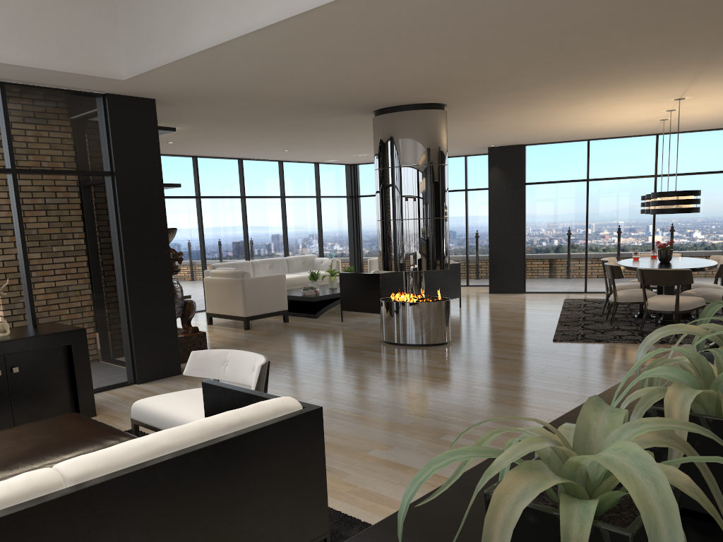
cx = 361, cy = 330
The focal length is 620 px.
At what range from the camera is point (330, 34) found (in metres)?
4.20

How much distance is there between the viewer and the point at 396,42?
4.45m

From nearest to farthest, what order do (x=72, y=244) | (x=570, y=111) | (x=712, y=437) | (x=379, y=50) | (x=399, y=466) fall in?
(x=712, y=437), (x=399, y=466), (x=379, y=50), (x=72, y=244), (x=570, y=111)

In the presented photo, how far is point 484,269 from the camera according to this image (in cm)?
1325

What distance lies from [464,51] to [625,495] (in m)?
4.75

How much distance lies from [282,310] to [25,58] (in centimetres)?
530

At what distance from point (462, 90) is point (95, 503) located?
5570 mm

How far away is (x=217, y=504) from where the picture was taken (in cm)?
222

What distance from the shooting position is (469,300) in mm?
11126

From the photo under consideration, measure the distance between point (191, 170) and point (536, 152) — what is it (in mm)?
6211

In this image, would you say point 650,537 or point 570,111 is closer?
point 650,537

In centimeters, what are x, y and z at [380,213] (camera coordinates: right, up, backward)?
(23, 138, -733)

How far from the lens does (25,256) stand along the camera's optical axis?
5.32m

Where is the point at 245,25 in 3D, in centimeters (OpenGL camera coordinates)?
(-76, 201, -409)

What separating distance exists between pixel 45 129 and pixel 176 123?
228cm

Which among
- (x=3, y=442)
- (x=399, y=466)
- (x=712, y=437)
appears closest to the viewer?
(x=712, y=437)

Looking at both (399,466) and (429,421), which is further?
(429,421)

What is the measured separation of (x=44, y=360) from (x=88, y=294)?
1081 millimetres

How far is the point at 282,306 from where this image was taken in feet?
31.1

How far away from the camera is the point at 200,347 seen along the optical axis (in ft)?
23.5

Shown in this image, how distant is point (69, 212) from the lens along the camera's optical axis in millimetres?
5609

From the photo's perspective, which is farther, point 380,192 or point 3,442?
point 380,192

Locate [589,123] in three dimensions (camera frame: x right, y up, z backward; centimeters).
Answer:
(331, 301, -905)
